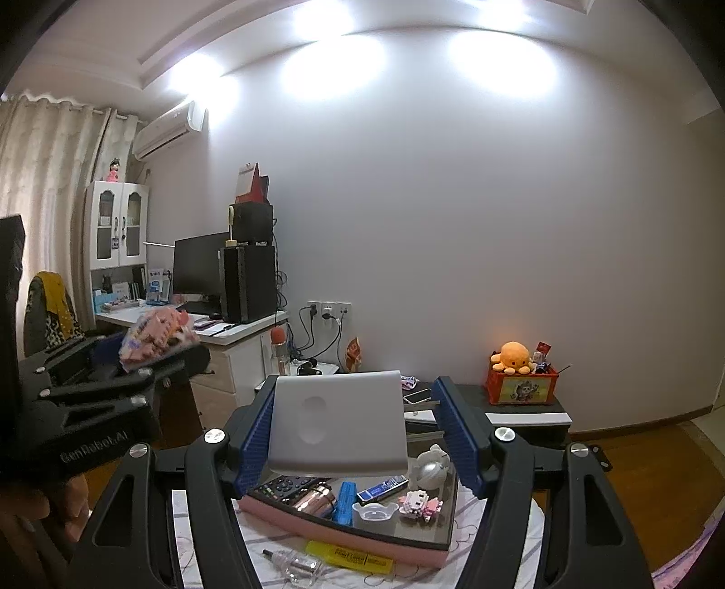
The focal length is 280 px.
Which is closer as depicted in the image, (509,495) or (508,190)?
(509,495)

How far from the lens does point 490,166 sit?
43.18 inches

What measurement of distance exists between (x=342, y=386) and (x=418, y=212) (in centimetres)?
127.2

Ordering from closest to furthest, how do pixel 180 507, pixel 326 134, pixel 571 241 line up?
1. pixel 180 507
2. pixel 571 241
3. pixel 326 134

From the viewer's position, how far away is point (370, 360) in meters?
1.431

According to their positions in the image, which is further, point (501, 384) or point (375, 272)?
point (375, 272)

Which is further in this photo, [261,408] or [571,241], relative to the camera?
[571,241]

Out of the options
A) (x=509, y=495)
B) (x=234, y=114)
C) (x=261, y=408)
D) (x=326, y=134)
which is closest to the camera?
(x=509, y=495)

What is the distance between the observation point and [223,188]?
1495 millimetres

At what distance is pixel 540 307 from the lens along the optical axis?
1.154 m

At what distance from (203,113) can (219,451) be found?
2307 millimetres

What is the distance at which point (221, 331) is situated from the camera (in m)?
1.077

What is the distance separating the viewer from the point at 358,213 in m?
1.310

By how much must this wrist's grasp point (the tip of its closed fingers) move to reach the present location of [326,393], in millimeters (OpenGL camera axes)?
(-12, 8, 36)

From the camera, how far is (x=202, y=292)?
57.17 inches

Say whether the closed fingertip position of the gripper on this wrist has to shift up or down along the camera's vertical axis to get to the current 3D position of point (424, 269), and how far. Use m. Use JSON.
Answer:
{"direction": "up", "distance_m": 0.227}

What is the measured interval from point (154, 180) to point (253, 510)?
8.152ft

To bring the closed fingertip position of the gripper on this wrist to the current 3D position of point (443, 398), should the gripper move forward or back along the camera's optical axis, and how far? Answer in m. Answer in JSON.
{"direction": "back", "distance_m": 0.034}

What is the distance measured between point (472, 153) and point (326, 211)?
31.25 inches

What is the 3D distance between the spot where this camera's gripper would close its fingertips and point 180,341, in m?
0.105

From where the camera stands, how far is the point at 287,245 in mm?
1440

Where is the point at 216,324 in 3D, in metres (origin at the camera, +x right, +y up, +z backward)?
(-0.659, -0.066, -1.196)

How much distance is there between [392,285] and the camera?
133.2 centimetres

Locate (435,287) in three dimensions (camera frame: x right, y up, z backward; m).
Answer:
(0.366, 0.104, -1.279)

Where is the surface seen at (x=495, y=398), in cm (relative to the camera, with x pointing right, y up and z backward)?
(61.7, -39.5, -109.2)

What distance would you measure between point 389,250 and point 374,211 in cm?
20.3

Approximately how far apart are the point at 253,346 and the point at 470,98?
1.638 m
